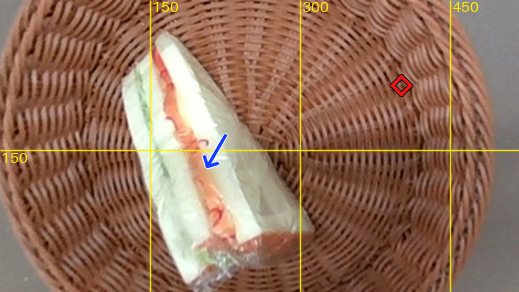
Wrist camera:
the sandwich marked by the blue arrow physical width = 63 mm.
